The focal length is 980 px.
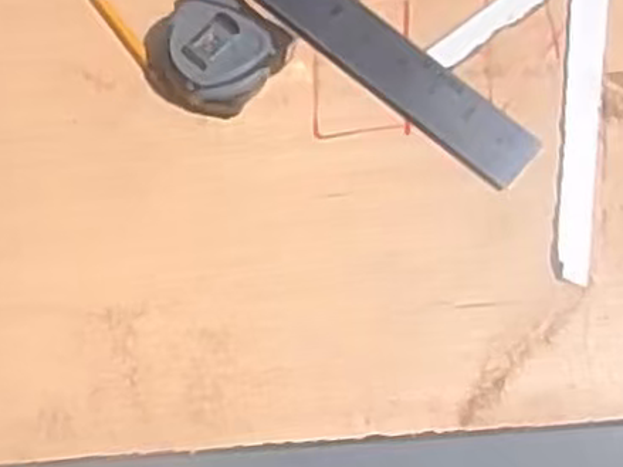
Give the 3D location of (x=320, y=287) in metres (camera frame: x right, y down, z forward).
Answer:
(0.005, 0.031, 0.565)

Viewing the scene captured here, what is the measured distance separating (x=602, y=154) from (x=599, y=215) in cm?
3.8

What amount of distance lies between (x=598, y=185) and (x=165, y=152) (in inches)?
10.14

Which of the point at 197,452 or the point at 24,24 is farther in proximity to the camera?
the point at 24,24

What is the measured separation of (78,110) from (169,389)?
177 millimetres

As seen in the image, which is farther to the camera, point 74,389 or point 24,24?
point 24,24

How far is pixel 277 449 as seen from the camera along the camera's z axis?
0.542 metres

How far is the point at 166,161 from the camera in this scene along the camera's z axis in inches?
22.83

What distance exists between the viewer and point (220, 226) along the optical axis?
0.572 m

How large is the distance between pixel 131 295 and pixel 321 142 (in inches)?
5.68

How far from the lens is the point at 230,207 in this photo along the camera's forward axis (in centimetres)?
57.5

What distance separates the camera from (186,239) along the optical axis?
1.871 feet

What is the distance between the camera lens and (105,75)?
58.6 cm

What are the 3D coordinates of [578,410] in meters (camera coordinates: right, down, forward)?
(0.149, 0.099, 0.551)

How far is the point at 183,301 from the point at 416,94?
185mm

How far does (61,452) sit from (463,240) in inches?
10.16

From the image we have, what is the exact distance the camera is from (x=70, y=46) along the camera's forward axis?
59.1 centimetres

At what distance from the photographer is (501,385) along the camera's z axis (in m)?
0.551

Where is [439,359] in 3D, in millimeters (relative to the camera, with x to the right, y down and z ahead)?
(72, 72, 555)

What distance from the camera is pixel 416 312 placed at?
565 millimetres
